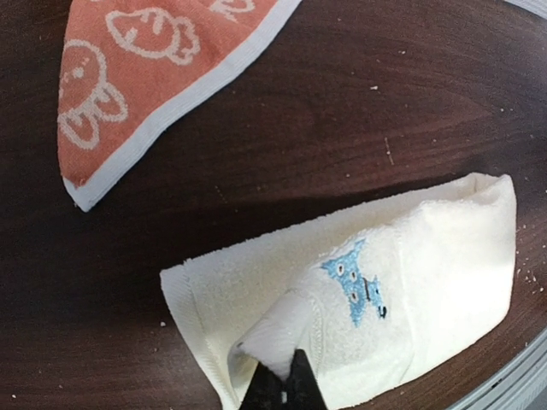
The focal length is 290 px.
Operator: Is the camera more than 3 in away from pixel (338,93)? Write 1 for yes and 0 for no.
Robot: 1
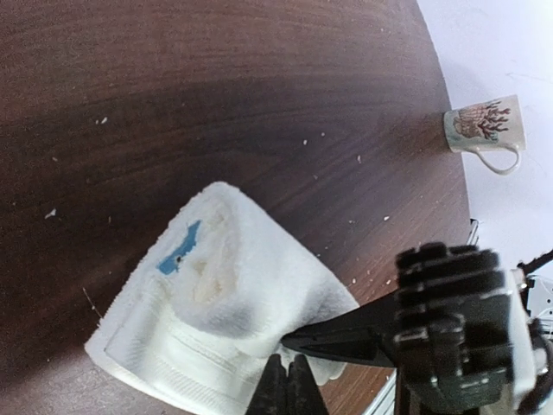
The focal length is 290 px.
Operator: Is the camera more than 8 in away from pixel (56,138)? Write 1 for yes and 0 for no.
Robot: 0
